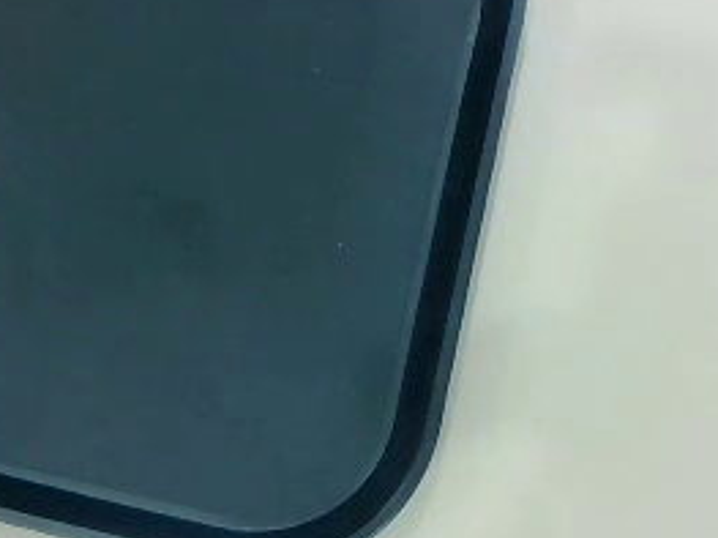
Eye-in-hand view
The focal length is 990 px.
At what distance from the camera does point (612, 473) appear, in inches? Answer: about 13.0 in
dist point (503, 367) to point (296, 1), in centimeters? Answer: about 15.2 cm
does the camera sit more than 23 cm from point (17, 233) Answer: yes
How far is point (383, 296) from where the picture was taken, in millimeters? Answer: about 334 mm
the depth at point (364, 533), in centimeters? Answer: about 30.6 cm
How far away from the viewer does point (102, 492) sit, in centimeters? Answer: about 31.5 cm
